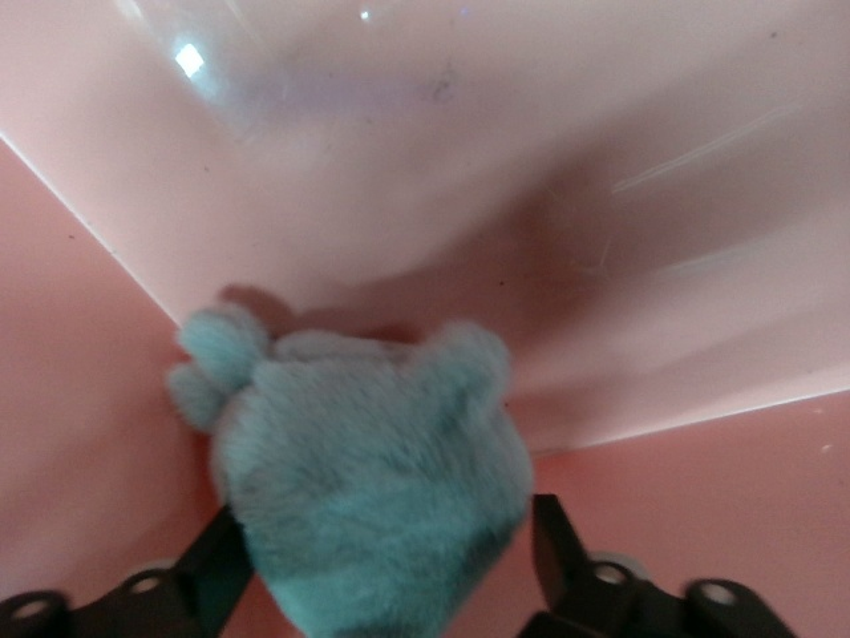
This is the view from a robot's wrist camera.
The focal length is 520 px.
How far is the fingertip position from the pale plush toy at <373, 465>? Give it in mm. 40 millimeters.
